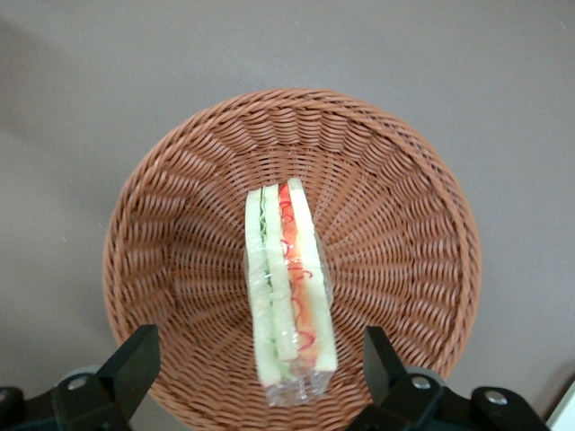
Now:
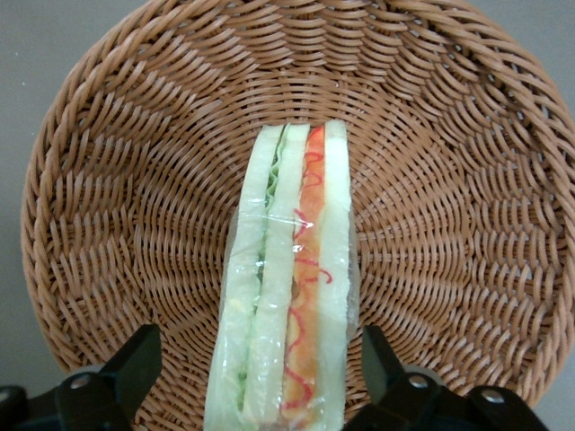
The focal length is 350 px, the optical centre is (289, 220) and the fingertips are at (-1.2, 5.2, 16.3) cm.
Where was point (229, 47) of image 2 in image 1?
[216, 148]
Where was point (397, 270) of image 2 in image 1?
[361, 265]
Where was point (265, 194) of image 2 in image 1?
[260, 235]
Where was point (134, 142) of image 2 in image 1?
[164, 222]
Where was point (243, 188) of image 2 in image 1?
[246, 234]
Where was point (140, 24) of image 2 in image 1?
[161, 151]
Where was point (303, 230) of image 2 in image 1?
[288, 250]
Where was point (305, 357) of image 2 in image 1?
[306, 321]
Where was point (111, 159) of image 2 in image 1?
[153, 237]
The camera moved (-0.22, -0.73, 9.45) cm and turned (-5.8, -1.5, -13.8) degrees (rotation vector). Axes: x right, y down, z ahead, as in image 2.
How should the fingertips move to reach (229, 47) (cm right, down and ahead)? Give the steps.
In image 1: (216, 148)
Lens distortion: small
Without the rotation = (216, 148) rotated by (5.8, 1.5, 13.8) degrees = (247, 96)
Shift in y = 96 − 47 = 49 px
Pixels from centre = 96 − 220 = -124 px
Depth = (focal length × move down − pixels from centre × move ahead) / shift = (350 × (-0.73) − (-124) × 9.45) / 49 = (-255.5 − (-1171.8)) / 49 = 916.3 / 49 = 18.7 cm
Right of the camera = (x − centre x) × depth / focal length = (229 − 289) × 18.7 / 350 = -3.2 cm
Down from the camera = (y − centre y) × depth / focal length = (47 − 220) × 18.7 / 350 = -9.2 cm
Offset = (right, down, depth) − fingertips = (-3.2, -9.2, 18.7) − (-1.2, 5.2, 16.3) = (-2.0, -14.4, 2.4) cm
If I closed now, would that point be between the fingertips? no
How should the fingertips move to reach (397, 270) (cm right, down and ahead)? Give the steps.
In image 1: (361, 265)
Lens distortion: small
Without the rotation = (361, 265) rotated by (5.8, 1.5, 13.8) degrees = (361, 247)
Shift in x = 361 − 397 = -36 px
Pixels from centre = 361 − 289 = 72 px
Depth = (focal length × move right − pixels from centre × move ahead) / shift = (350 × (-0.22) − 72 × 9.45) / (-36) = (-77 − 680.4) / (-36) = -757.4 / (-36) = 21.0 cm
Right of the camera = (x − centre x) × depth / focal length = (397 − 289) × 21.0 / 350 = 6.5 cm
Down from the camera = (y − centre y) × depth / focal length = (270 − 220) × 21.0 / 350 = 3.0 cm
Offset = (right, down, depth) − fingertips = (6.5, 3.0, 21.0) − (-1.2, 5.2, 16.3) = (7.7, -2.2, 4.7) cm
If I closed now, would that point be between the fingertips? no
